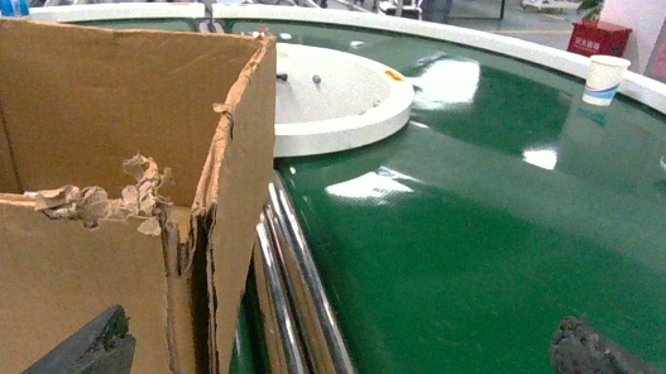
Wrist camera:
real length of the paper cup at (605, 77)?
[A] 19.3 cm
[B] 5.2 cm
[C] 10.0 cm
C
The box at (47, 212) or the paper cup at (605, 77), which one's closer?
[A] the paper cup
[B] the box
B
